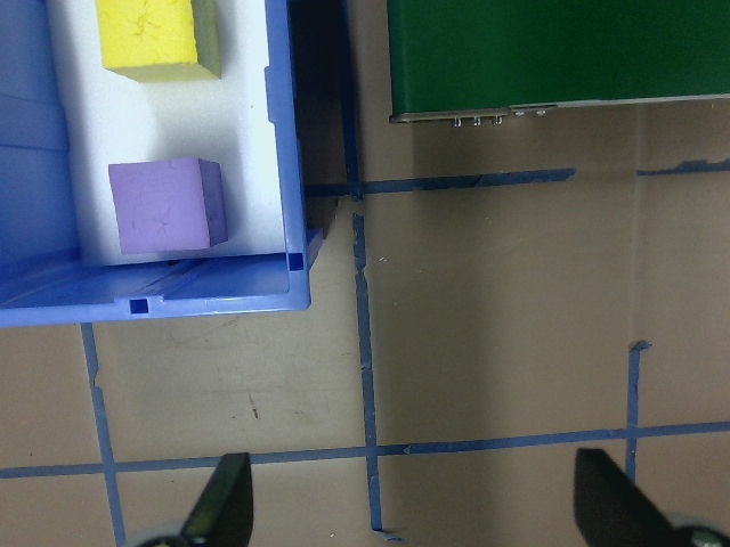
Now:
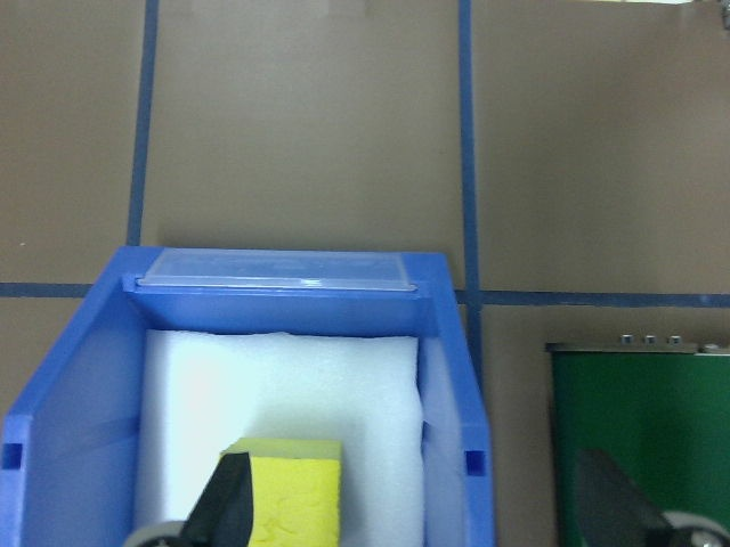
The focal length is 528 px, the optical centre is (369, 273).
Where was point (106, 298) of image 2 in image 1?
out of view
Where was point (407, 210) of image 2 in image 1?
out of view
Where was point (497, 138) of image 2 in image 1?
out of view
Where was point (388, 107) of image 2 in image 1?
out of view
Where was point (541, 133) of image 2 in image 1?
out of view
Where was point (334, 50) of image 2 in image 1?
out of view
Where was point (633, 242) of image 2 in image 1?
out of view
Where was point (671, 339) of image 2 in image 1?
out of view
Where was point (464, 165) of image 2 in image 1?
out of view
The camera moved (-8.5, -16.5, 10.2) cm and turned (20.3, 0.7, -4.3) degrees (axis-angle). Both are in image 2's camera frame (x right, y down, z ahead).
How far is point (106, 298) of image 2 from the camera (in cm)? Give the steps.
In image 1: out of view, so can't triangulate
Estimated depth ~ 28.6 cm
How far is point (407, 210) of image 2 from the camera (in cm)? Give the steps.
In image 1: out of view, so can't triangulate
Estimated depth ~ 37.7 cm
